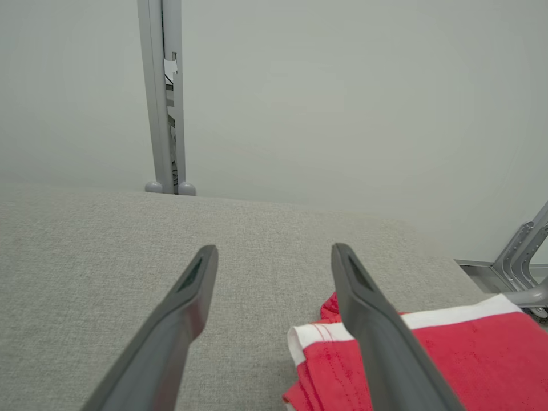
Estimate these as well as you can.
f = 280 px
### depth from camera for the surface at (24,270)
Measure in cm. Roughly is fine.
About 22 cm

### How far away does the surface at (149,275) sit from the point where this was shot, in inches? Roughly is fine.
About 9 in

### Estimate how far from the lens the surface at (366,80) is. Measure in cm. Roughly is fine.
About 58 cm

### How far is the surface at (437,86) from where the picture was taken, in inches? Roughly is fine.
About 24 in

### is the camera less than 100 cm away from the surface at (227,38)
Yes

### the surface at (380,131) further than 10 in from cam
Yes

